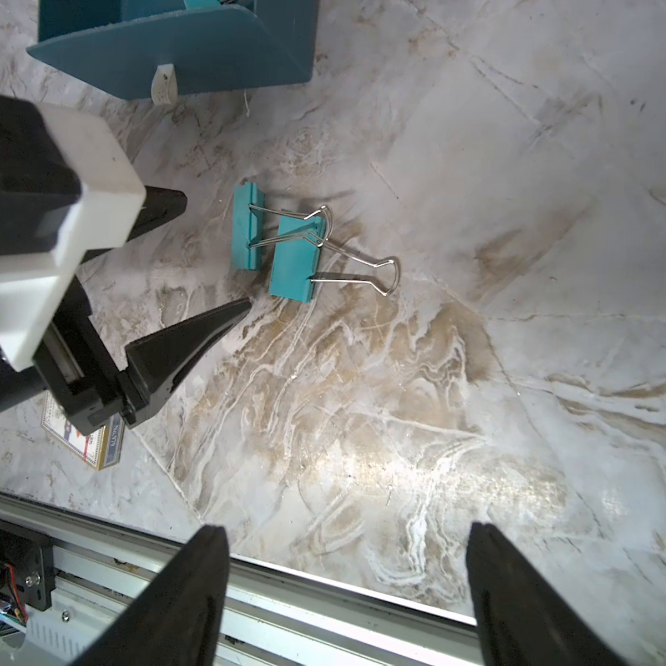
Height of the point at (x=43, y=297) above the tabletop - 0.136 meters
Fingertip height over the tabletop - 0.131 meters
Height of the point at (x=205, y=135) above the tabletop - 0.000 meters
